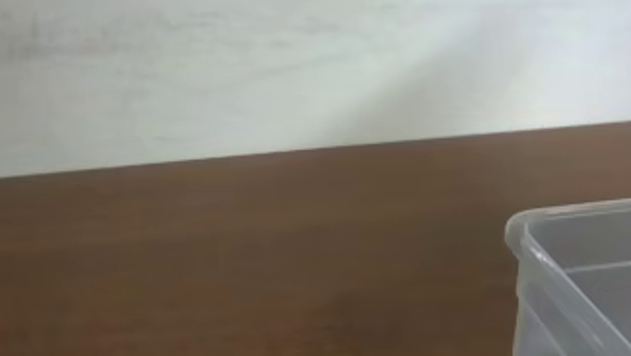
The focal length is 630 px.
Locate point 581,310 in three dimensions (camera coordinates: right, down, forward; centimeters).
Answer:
(9.8, 5.0, 24.5)

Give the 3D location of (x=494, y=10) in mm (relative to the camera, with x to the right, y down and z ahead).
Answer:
(158, -149, 609)

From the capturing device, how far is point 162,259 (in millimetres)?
447

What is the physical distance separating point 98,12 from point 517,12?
37.5 centimetres

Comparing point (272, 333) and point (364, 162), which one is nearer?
point (272, 333)

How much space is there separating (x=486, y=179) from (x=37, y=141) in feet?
1.340

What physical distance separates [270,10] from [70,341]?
33.9cm

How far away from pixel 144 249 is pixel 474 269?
0.774 feet

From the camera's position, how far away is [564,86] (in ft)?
2.137

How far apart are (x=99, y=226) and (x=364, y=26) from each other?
0.965 feet

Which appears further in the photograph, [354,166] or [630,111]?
[630,111]

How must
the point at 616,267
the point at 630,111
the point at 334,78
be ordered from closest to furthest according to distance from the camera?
1. the point at 616,267
2. the point at 334,78
3. the point at 630,111

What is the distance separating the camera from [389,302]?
1.323 feet

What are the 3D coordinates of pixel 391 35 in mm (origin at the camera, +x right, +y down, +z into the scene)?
(66, -127, 600)

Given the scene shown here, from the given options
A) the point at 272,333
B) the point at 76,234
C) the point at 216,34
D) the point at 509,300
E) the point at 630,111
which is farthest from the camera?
the point at 630,111

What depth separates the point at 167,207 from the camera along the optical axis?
20.54 inches

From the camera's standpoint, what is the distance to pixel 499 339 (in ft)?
1.224

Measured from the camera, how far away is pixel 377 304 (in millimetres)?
403

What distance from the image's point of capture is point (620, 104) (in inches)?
26.39

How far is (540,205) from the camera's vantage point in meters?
0.522

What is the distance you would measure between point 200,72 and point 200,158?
0.272 ft

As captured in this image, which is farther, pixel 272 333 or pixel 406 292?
pixel 406 292

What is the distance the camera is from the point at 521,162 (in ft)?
1.955
